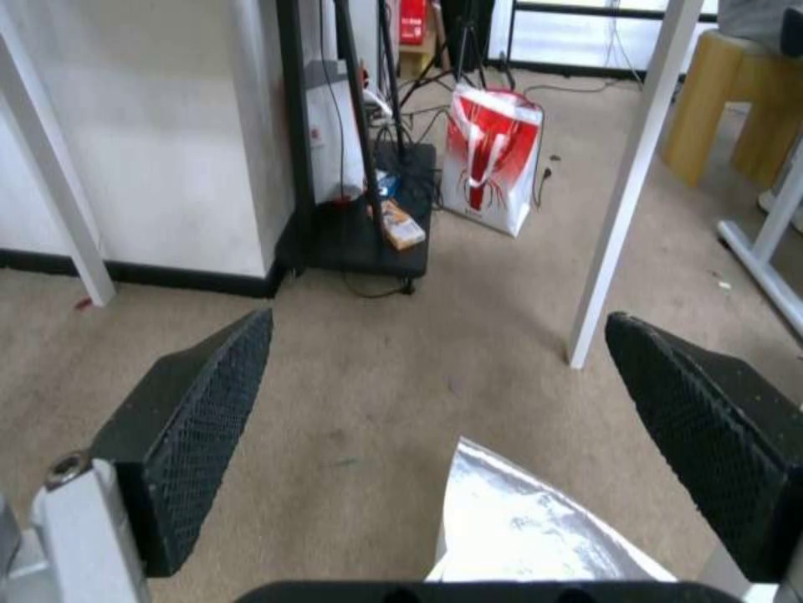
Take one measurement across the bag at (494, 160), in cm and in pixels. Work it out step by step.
Actual size ≈ 29.2 cm
Endpoints: (445, 155), (536, 165)
Apparent size = √((536 - 445)² + (165 - 155)²) = 92 px
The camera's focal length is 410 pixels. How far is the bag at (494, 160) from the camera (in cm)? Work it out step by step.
Distance from the camera = focal length · actual size / apparent size = 410 · 29.2 / 92 = 130.1 cm
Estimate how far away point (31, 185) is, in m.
1.00
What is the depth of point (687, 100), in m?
1.65
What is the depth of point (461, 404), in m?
0.89
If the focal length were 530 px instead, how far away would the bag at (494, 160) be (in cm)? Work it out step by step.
Distance from the camera = focal length · actual size / apparent size = 530 · 29.2 / 92 = 168.2 cm
